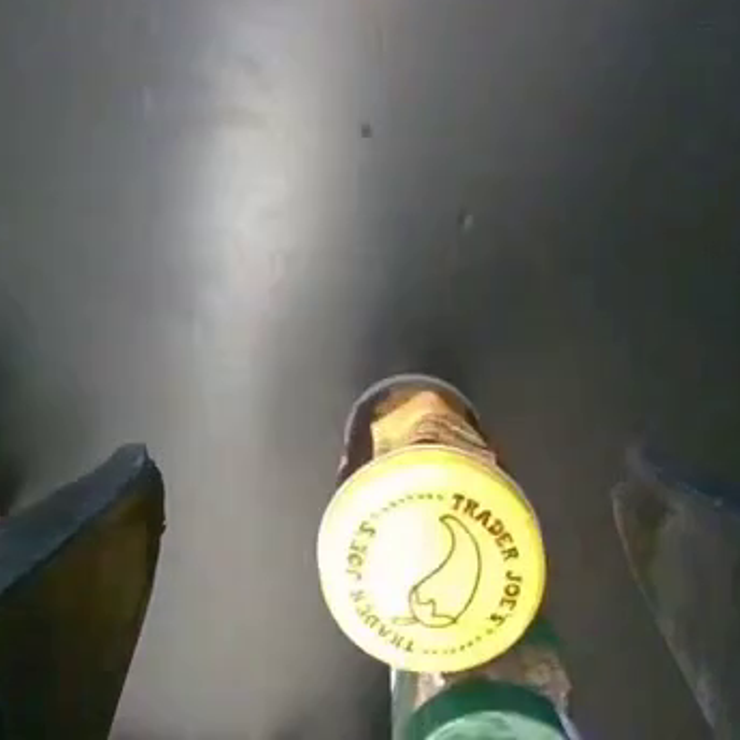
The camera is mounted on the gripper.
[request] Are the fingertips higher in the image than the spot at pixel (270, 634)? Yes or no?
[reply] Yes.
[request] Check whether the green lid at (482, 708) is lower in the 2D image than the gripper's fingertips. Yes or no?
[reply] Yes.
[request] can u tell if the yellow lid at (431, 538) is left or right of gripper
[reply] Right.
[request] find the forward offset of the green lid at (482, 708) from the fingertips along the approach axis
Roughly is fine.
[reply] 2 cm.
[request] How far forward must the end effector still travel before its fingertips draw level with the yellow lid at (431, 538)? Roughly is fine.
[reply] 2 cm.
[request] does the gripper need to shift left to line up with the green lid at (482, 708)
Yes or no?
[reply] No.
